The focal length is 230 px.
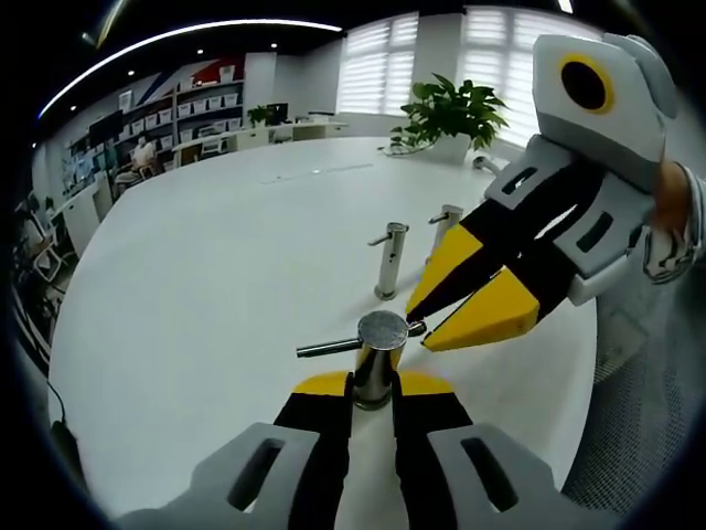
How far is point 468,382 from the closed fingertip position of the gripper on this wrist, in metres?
0.068

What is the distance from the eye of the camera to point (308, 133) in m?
3.061

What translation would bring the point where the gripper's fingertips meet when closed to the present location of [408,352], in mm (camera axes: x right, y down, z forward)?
(24, -1, 37)

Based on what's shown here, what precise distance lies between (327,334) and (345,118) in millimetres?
4168

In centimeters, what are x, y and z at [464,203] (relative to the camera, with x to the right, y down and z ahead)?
(18.5, -12.7, 41.0)

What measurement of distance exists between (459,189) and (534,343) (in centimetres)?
42.2

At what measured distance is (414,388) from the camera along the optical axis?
0.275ft

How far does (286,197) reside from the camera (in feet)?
1.167

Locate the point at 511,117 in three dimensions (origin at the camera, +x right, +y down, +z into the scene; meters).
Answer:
(1.435, -1.530, 1.644)

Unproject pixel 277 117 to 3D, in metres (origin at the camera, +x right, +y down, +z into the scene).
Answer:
(-1.334, -2.223, 2.689)

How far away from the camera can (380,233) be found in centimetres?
27.9

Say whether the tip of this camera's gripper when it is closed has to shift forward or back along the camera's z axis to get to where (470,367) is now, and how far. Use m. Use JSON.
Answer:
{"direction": "forward", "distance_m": 0.028}

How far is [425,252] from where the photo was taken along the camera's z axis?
0.255 meters

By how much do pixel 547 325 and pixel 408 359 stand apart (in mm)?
153

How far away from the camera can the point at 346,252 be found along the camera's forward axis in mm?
241

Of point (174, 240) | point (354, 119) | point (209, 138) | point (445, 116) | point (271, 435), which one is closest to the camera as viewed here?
point (271, 435)

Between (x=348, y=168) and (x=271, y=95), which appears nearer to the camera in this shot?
(x=348, y=168)

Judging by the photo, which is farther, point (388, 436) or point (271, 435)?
point (388, 436)

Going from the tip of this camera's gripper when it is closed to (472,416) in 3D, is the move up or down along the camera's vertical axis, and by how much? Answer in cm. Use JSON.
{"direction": "down", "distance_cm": 3.3}

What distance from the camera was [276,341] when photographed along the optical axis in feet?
0.485

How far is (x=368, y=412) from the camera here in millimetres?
116

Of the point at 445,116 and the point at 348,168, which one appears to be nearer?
the point at 348,168

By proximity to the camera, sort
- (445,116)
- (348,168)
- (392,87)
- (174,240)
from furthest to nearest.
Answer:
(392,87), (445,116), (348,168), (174,240)

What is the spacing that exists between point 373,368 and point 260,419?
3.07 inches

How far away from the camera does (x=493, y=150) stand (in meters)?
1.895

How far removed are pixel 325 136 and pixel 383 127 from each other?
842 millimetres

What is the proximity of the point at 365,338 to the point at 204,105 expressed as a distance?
522.3cm
